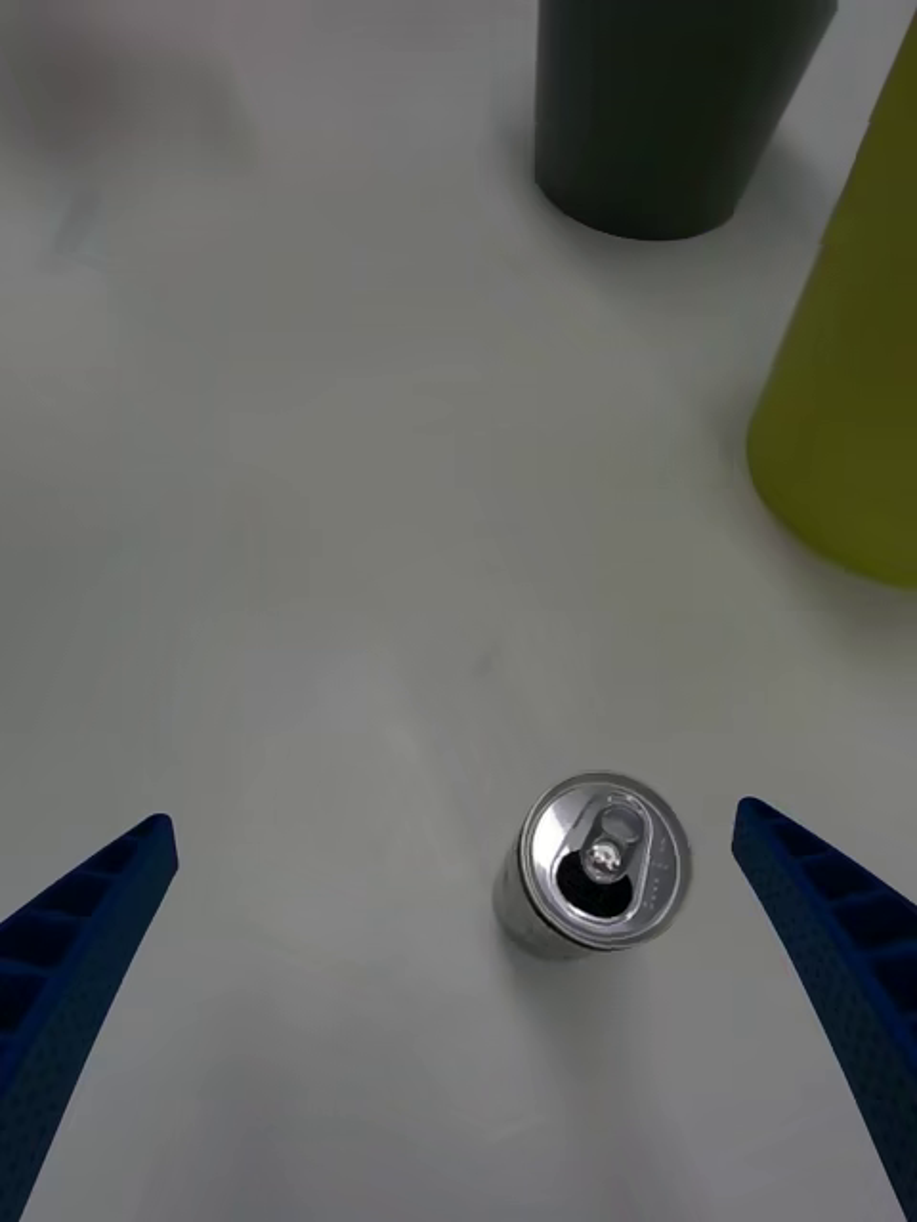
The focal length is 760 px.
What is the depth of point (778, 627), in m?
0.378
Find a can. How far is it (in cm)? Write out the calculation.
Position in the image: (583, 863)
Endpoints: (520, 832), (675, 915)
Size in pixels = √((675 - 520)² + (915 - 832)²) = 176 px
Real size ≈ 5.1 cm
Distance from the camera = focal length · real size / size in pixels = 760 · 5.1 / 176 = 22.0 cm
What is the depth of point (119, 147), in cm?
52.8
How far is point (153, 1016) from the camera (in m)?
0.279
